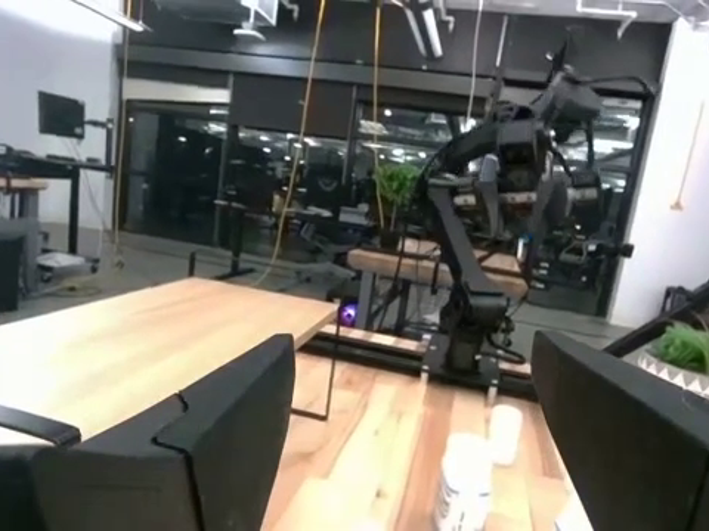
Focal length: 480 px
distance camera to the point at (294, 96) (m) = 4.38
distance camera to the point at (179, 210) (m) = 4.67
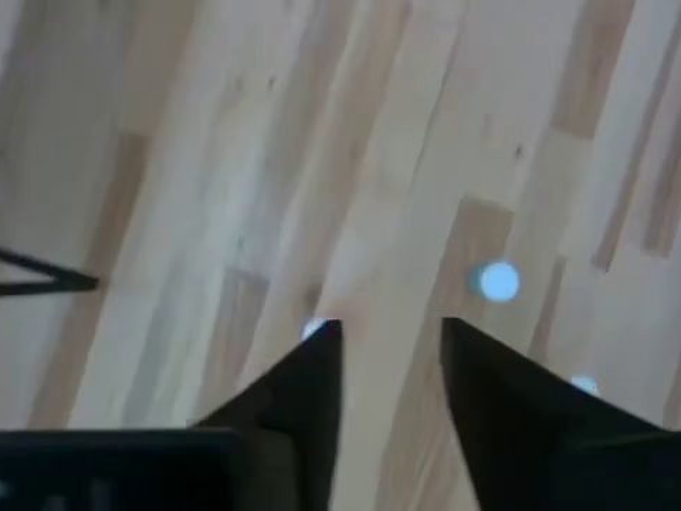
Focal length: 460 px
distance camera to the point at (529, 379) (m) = 0.07
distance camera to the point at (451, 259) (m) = 0.38
